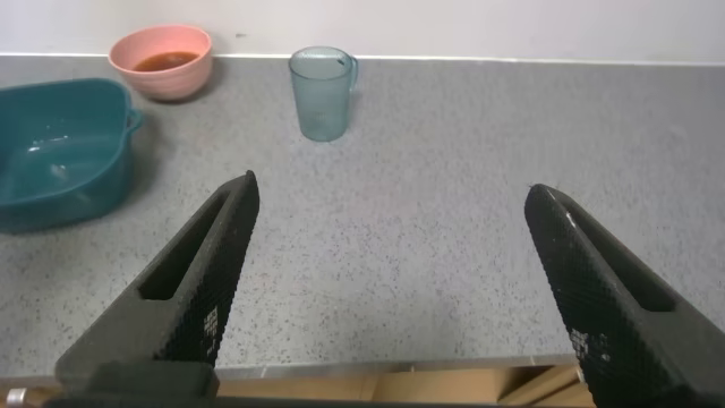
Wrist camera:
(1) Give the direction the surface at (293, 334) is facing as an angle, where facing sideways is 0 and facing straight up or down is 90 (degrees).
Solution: 90 degrees
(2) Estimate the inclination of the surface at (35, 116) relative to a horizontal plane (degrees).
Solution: 71 degrees
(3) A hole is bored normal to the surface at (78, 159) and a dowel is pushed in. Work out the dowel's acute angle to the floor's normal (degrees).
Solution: 6 degrees
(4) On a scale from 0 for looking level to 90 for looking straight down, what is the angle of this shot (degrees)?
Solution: 51 degrees
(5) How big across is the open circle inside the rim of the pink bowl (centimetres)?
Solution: 13.8 cm
